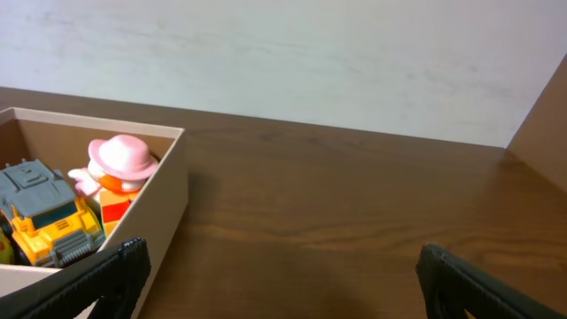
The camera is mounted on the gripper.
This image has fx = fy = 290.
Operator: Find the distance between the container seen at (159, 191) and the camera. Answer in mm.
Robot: 249 mm.
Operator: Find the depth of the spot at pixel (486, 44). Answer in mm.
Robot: 559 mm.
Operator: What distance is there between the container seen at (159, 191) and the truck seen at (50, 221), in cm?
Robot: 9.0 cm.
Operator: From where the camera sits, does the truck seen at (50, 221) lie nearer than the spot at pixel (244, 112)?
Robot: Yes.
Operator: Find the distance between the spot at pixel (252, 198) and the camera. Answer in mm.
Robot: 384 mm.
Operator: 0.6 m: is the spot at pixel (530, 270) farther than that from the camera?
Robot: No.
